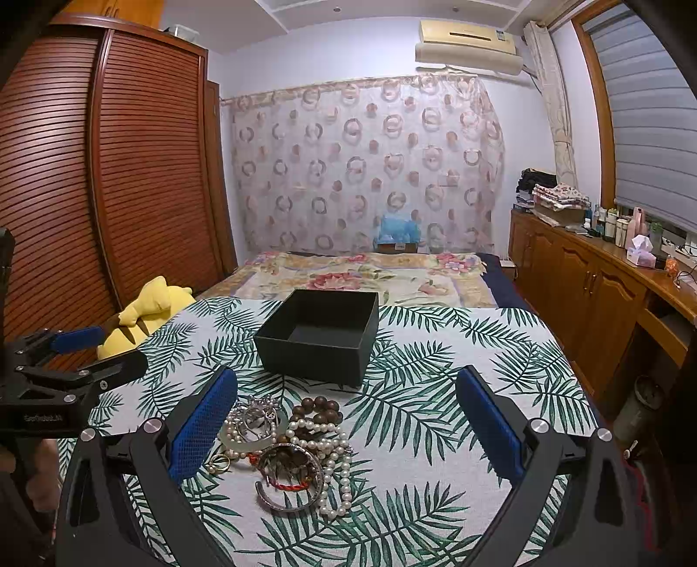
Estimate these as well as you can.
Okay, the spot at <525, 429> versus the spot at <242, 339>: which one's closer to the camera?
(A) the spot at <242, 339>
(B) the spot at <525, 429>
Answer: B
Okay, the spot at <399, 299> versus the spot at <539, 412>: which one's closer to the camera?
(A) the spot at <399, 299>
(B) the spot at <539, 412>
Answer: B
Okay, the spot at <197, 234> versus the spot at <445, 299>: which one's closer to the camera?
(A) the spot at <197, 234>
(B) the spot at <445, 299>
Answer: B
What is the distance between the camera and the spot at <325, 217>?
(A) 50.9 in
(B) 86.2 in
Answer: B
